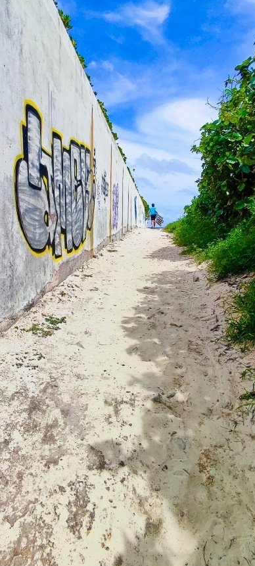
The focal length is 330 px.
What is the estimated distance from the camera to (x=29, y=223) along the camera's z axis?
3.11 m

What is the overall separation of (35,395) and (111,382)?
20.7 inches

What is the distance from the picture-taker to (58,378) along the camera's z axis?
2.40 meters

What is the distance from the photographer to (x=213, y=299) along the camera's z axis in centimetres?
373

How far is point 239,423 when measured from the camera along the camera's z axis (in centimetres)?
202

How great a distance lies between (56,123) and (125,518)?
3823 mm

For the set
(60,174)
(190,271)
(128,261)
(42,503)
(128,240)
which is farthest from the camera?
(128,240)

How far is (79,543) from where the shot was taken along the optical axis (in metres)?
1.47

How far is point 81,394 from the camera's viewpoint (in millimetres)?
2286

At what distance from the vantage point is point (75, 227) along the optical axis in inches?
196

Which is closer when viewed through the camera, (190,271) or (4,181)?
(4,181)

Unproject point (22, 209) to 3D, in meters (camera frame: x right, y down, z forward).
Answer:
(-0.94, -0.66, 2.90)

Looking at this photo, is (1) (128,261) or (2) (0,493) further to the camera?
(1) (128,261)

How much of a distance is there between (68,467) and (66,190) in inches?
136

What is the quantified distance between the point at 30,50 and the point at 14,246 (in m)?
1.86

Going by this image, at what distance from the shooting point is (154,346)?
2950mm

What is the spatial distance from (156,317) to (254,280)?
1.07 metres

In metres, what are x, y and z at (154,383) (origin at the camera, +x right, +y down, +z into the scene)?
(0.20, 0.71, 2.44)

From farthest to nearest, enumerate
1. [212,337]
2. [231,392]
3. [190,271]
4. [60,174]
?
[190,271] > [60,174] > [212,337] > [231,392]

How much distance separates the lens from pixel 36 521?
1514mm

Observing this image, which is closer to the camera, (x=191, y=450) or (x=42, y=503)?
(x=42, y=503)

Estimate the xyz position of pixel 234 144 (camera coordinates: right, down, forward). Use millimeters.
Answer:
(1728, -2240, 5088)

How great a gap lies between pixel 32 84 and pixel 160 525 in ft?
11.4
